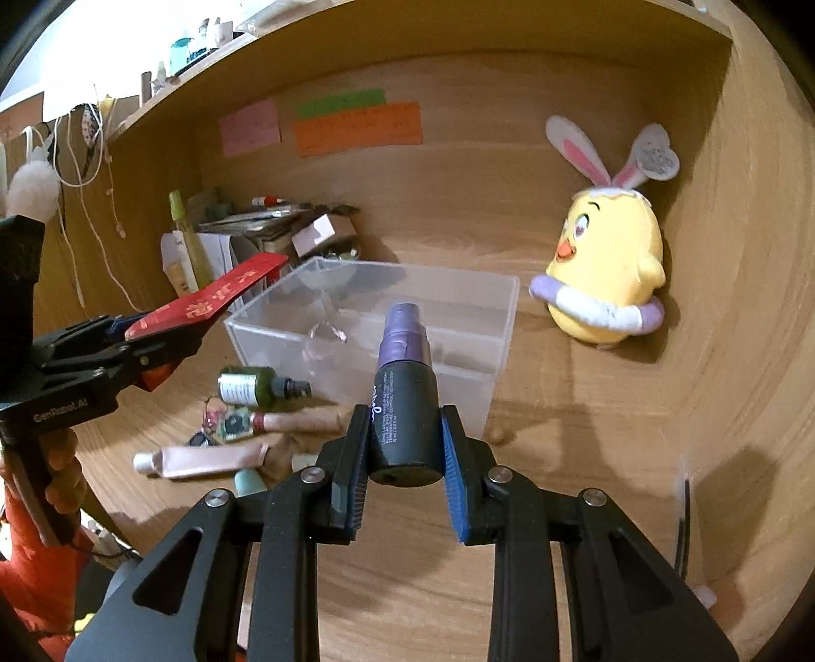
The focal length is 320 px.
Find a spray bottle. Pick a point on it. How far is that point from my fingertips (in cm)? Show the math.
Where the fingertips would meet: pixel (404, 424), depth ≈ 12.9 cm
Spray bottle: pixel (408, 403), depth ≈ 10.8 cm
Forward = object depth - fingertip depth = 10.8 - 12.9 = -2.1 cm
Right of the fingertips ≈ 0.1 cm
Down from the fingertips ≈ -1.4 cm
Straight-line distance = sqrt(forward^2 + right^2 + down^2) = sqrt((-2.1)^2 + 0.1^2 + (-1.4)^2) = 2.5 cm
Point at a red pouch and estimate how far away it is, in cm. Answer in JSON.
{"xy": [204, 306], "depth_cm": 17.0}
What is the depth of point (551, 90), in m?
0.270
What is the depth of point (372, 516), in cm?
19.2
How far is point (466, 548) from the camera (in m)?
0.166
